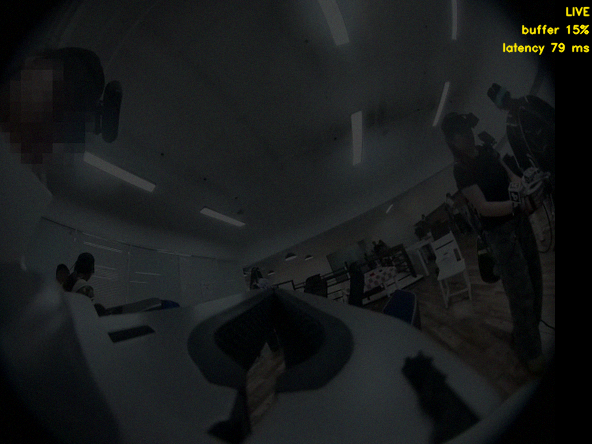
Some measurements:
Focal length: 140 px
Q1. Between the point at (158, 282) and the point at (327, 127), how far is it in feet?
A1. About 15.8 ft, straight-line.

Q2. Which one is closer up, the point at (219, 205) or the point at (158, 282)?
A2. Pretty sure it's the point at (158, 282).

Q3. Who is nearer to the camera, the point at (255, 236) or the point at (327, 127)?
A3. The point at (327, 127) sits closer.

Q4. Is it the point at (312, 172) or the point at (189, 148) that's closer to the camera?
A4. That would be the point at (189, 148).

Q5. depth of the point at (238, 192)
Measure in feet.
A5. Maybe 11.7 ft.

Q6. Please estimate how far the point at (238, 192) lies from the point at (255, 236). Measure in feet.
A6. 5.5 ft or so.

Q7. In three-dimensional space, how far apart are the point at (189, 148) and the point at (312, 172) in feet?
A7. Roughly 10.2 ft in a straight line.

